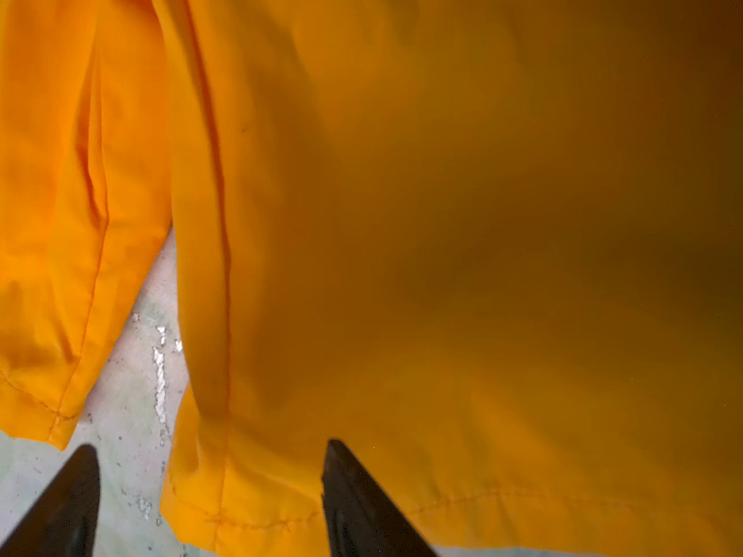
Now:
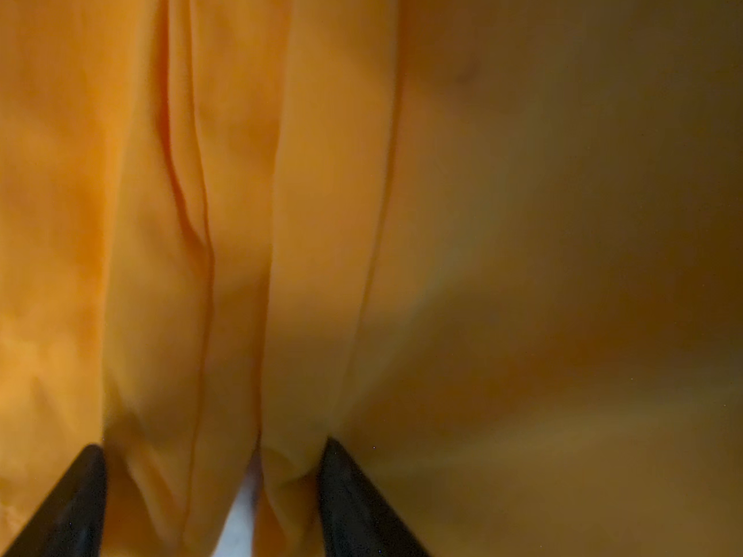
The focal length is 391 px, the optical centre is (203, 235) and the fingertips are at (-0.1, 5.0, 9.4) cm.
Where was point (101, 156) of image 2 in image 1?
[59, 161]
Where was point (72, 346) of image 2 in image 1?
[35, 261]
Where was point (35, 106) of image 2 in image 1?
[28, 131]
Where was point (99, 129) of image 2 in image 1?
[59, 147]
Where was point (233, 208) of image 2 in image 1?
[121, 198]
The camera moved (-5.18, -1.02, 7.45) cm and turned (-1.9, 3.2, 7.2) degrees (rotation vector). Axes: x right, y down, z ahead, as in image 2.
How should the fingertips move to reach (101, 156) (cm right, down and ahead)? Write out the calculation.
In image 1: (59, 161)
Lens distortion: small
Without the rotation = (59, 161) rotated by (1.9, -3.2, -7.2) degrees = (23, 166)
Disparity in x = 23 - 101 = -78 px
Pixels from centre = 23 - 203 = -180 px
Depth = (focal length * move right - pixels from centre * move ahead) / disparity = (391 * (-5.18) - (-180) * 7.45) / (-78) = (-2025.38 - (-1341)) / (-78) = -684.38 / (-78) = 8.8 cm
Right of the camera = (x - centre x) * depth / focal length = (101 - 203) * 8.8 / 391 = -2.3 cm
Down from the camera = (y - centre y) * depth / focal length = (156 - 235) * 8.8 / 391 = -1.8 cm
Offset = (right, down, depth) - fingertips = (-2.3, -1.8, 8.8) - (-0.1, 5.0, 9.4) = (-2.2, -6.8, -0.6) cm
Would the fingertips close on that exact spot? no
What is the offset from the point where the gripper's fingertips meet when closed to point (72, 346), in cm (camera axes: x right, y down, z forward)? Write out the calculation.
In image 1: (35, 261)
Lens distortion: small
Without the rotation = (35, 261) rotated by (1.9, -3.2, -7.2) degrees = (13, 271)
Disparity in y = 271 - 346 = -75 px
Pixels from centre = 271 - 235 = 36 px
Depth = (focal length * move down - pixels from centre * move ahead) / disparity = (391 * (-1.02) - 36 * 7.45) / (-75) = (-398.82 - 268.2) / (-75) = -667.02 / (-75) = 8.9 cm
Right of the camera = (x - centre x) * depth / focal length = (72 - 203) * 8.9 / 391 = -3.0 cm
Down from the camera = (y - centre y) * depth / focal length = (346 - 235) * 8.9 / 391 = 2.5 cm
Offset = (right, down, depth) - fingertips = (-3.0, 2.5, 8.9) - (-0.1, 5.0, 9.4) = (-2.9, -2.5, -0.5) cm
Would the fingertips close on that exact spot? no
